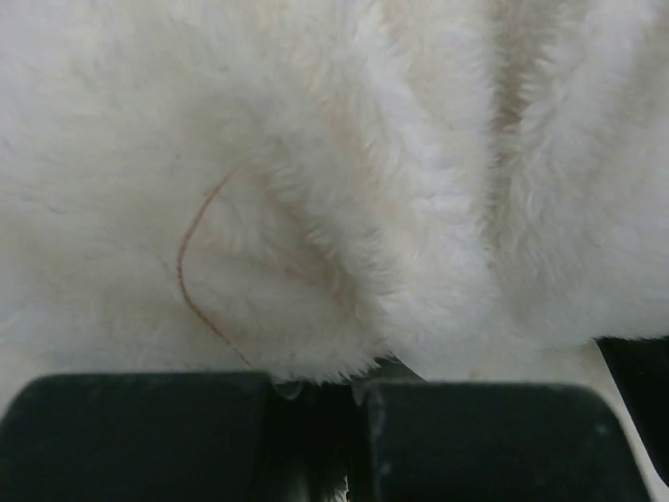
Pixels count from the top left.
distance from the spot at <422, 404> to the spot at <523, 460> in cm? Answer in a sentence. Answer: The distance from the spot at <422, 404> to the spot at <523, 460> is 0.8 cm.
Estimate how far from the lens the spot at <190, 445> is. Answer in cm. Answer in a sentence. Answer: From the lens, the spot at <190, 445> is about 3.1 cm away.
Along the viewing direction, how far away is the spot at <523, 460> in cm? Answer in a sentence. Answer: The distance from the camera to the spot at <523, 460> comes out to 3.0 cm.
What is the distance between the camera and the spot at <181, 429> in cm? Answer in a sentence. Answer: The range from the camera to the spot at <181, 429> is 3.2 cm.
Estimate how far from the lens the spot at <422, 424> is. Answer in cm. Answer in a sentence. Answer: In camera coordinates, the spot at <422, 424> has a depth of 3.2 cm.
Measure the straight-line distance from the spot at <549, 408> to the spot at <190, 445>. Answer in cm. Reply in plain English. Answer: Straight-line distance, the spot at <549, 408> to the spot at <190, 445>: 2.9 cm.
